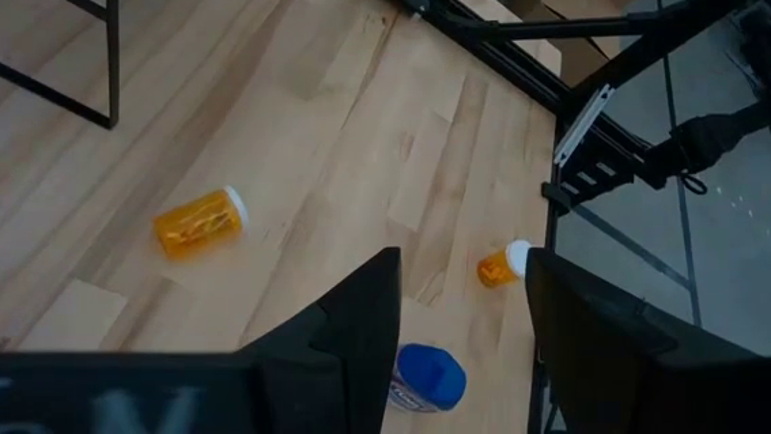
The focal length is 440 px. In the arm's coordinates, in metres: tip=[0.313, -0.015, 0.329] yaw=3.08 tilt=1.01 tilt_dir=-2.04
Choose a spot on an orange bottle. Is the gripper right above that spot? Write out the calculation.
Orange bottle: pixel (208, 221)
Where the gripper would land: (219, 400)
Gap right in the image ≈ -0.046 m
Gap up in the image ≈ 0.135 m
Image right, in the arm's axes = (cos(yaw), sin(yaw)) = (cos(3.08), sin(3.08)) = (-0.998, 0.062)
Image up, in the arm's axes = (-sin(yaw), cos(yaw)) = (-0.062, -0.998)
Move = gap right × image right + gap up × image up = -0.046 × (-0.998, 0.062) + 0.135 × (-0.062, -0.998) = (0.038, -0.138) m
Goal = tip + move = (0.313, -0.015) + (0.038, -0.138) = (0.351, -0.153) m
Length of the move = √(0.038² + (-0.138)²) = 0.143 m
Lined up (within 0.02 m)? 0.143 ≥ 0.02, so no
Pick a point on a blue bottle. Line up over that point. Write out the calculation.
Blue bottle: pixel (429, 378)
Where the gripper would land: (219, 400)
Gap right in the image ≈ 0.149 m
Gap up in the image ≈ 0.017 m
Image right, in the arm's axes = (cos(yaw), sin(yaw)) = (cos(3.08), sin(3.08)) = (-0.998, 0.062)
Image up, in the arm's axes = (-sin(yaw), cos(yaw)) = (-0.062, -0.998)
Move = gap right × image right + gap up × image up = 0.149 × (-0.998, 0.062) + 0.017 × (-0.062, -0.998) = (-0.150, -0.008) m
Goal = tip + move = (0.313, -0.015) + (-0.150, -0.008) = (0.163, -0.023) m
Length of the move = √((-0.150)² + (-0.008)²) = 0.150 m
Lined up already (within 0.02 m)? 0.150 ≥ 0.02, so no
